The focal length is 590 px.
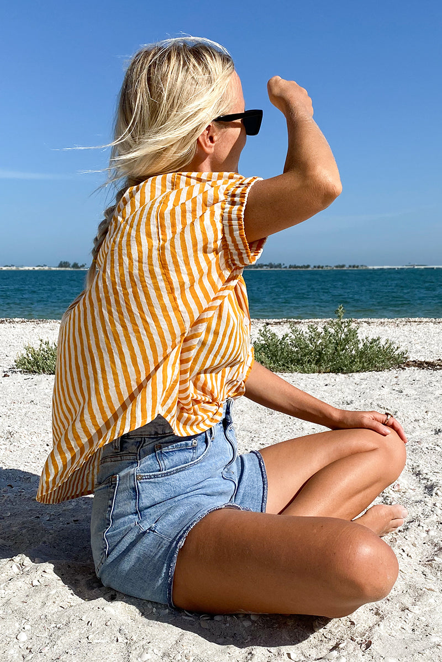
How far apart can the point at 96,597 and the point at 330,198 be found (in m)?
1.56

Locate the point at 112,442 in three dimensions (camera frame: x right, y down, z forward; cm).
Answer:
(-36, 37, 196)

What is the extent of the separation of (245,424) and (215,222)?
3060 millimetres

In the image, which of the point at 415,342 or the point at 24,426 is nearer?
the point at 24,426

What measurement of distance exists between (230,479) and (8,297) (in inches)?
1349

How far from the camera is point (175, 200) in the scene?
1.74m

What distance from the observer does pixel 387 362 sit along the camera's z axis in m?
6.88

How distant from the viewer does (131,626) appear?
74.2 inches

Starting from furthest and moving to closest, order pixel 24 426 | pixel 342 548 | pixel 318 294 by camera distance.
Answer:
pixel 318 294 → pixel 24 426 → pixel 342 548

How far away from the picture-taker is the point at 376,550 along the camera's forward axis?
1650mm

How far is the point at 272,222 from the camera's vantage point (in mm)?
1705

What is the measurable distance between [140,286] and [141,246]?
0.12 m

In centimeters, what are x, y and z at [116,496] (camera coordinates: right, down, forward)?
(-34, 54, 194)

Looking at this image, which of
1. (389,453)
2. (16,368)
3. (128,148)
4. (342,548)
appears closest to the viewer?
(342,548)

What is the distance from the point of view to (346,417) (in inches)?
103

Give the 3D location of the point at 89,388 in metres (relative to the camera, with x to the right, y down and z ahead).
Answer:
(-0.41, 0.18, 1.83)

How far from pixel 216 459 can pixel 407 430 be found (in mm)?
2595

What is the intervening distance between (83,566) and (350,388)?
3810 mm

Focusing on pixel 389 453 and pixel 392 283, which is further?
pixel 392 283

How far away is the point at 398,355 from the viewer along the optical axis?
711 centimetres

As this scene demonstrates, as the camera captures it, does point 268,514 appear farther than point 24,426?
No

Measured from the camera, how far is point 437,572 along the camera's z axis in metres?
2.33

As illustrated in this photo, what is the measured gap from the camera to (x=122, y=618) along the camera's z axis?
1.93 m
